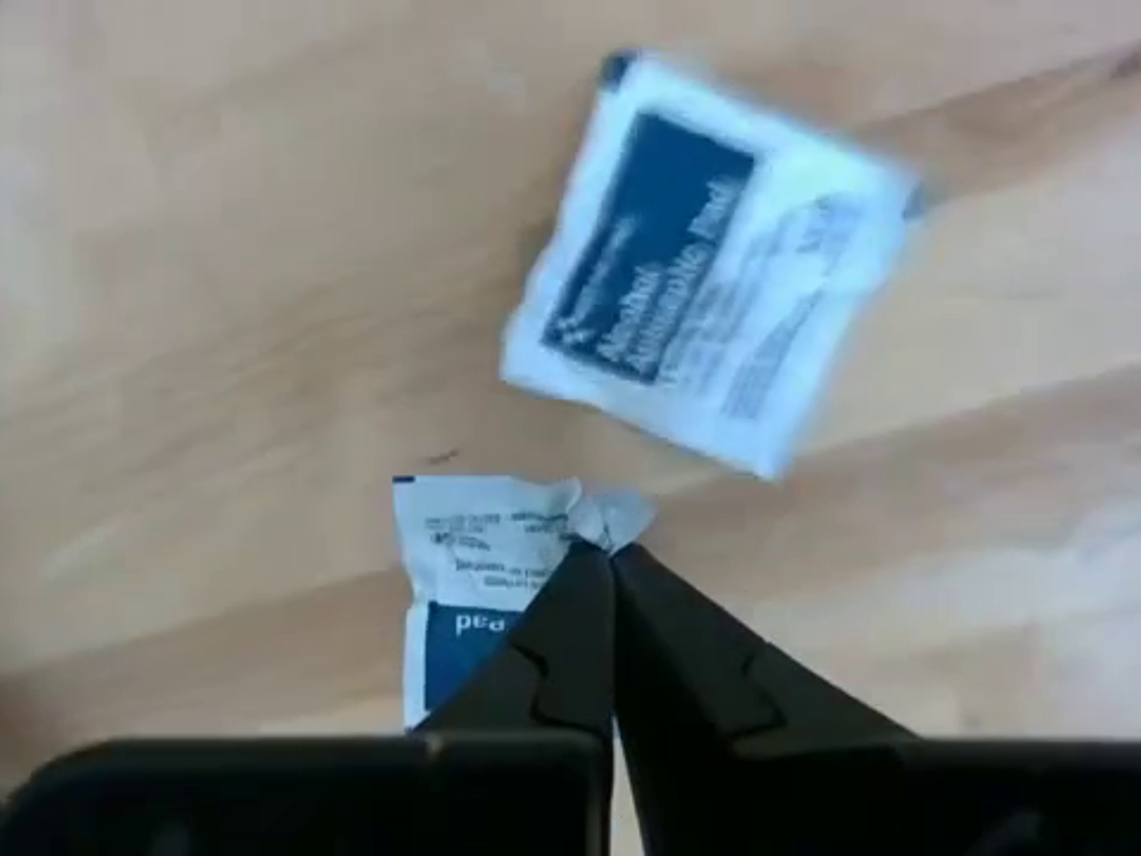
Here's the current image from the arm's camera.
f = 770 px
camera depth of the alcohol wipe packet at (733,222) - 10.8 centimetres
object width the alcohol wipe packet at (733,222) - 4.7 centimetres
